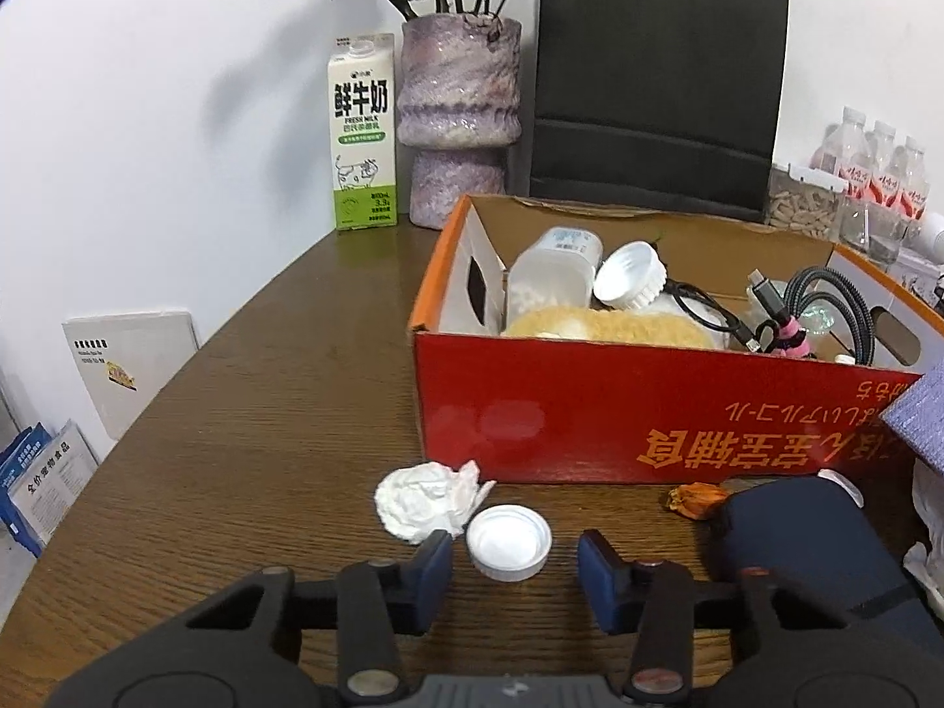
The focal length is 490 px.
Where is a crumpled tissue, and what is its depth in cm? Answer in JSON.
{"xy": [427, 503], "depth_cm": 17.5}
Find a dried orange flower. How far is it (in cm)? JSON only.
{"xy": [694, 500], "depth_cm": 18.9}
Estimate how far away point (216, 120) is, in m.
0.500
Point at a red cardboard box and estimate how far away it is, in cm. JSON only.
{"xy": [587, 415], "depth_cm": 17.9}
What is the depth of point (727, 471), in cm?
20.1
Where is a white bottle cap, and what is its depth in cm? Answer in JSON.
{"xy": [509, 547], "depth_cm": 16.9}
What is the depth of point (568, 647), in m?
0.148
